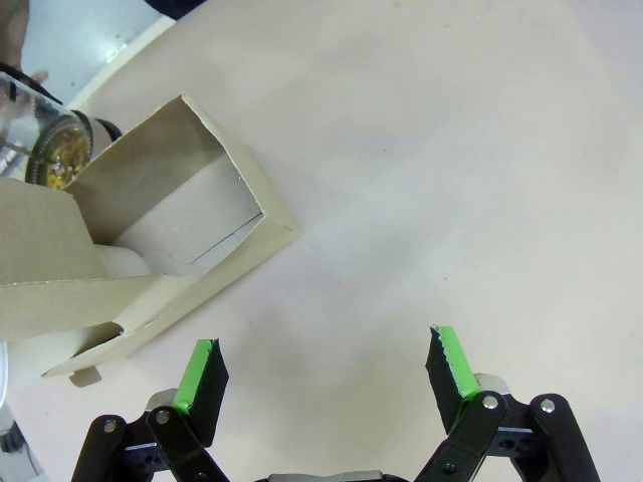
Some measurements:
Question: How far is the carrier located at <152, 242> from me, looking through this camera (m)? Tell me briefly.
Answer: It's roughly 0.262 m from the lens.

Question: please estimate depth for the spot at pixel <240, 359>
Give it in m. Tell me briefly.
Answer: The camera is 0.246 m from the spot at pixel <240, 359>.

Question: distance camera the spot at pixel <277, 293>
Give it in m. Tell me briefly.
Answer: 0.246 m or so.

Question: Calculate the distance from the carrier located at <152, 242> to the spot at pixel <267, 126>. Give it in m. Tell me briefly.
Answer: Estimated: 0.125 m.

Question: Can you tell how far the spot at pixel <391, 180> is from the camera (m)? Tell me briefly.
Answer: It's 0.240 m away.

